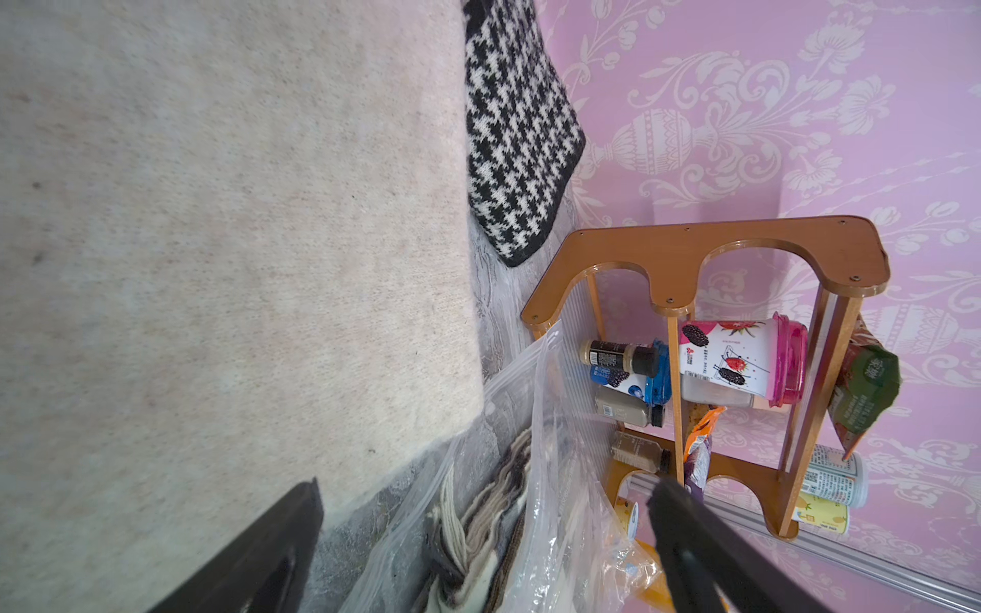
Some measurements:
(1) Should the end effector go left or right so it's aligned with the houndstooth cloth seen at <526, 137>?
Solution: right
(2) Teleop check: in the wrist view, should I jog up or down to line up with the houndstooth cloth seen at <526, 137>, and how far, in centimeters? Number only. Count up as positive.
Solution: +7.1
(3) Forward gap along the gripper's pointing direction between gripper tips and the houndstooth cloth seen at <526, 137>, in centimeters? Number only.
Solution: 29.0
